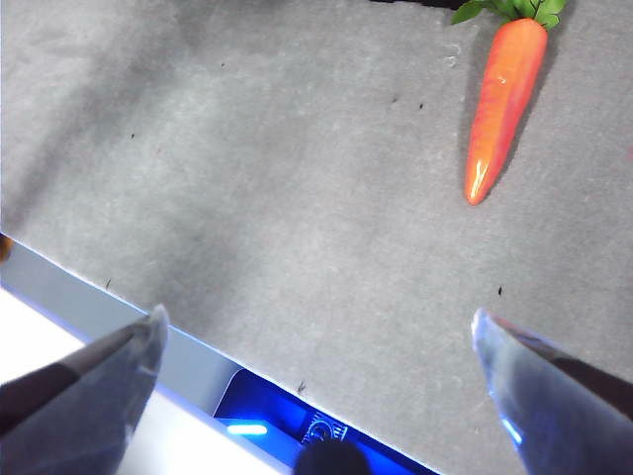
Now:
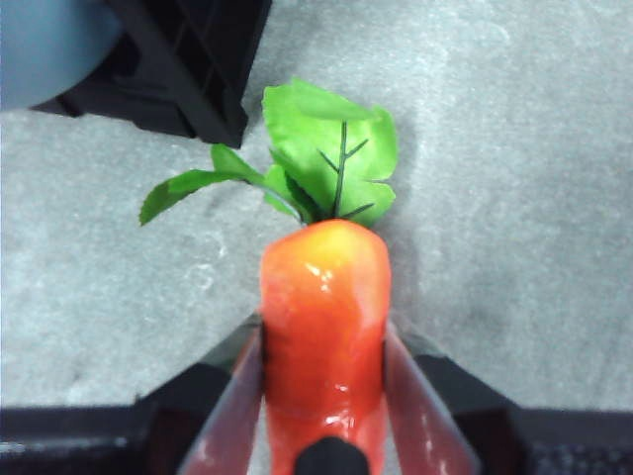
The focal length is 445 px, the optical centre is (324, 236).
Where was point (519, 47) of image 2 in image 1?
out of view
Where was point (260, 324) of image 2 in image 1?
on the gripper
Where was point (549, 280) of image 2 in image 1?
[608, 55]
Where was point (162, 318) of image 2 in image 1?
[432, 77]
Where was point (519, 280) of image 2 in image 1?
[595, 56]
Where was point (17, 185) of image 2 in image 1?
[365, 31]
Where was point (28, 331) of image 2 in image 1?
[373, 84]
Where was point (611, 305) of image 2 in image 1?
out of view
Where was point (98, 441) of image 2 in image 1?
on the gripper
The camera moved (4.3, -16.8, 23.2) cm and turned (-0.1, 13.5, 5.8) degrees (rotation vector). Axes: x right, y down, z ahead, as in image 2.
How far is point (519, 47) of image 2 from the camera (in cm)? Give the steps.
Same point in image 1: out of view, so can't triangulate
Depth ~ 16.6 cm
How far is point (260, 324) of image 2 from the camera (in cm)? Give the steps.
Same point in image 1: it moves with the camera, so can't triangulate
Depth ~ 12.0 cm
